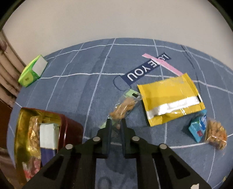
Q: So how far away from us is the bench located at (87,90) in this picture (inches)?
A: about 6.6 in
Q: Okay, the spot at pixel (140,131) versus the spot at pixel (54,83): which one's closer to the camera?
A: the spot at pixel (140,131)
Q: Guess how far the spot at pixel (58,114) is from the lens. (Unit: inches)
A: about 3.7 in
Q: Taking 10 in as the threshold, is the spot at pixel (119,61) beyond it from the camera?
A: no
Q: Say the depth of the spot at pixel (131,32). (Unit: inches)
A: about 9.0 in
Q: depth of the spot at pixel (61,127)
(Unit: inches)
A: about 3.5 in
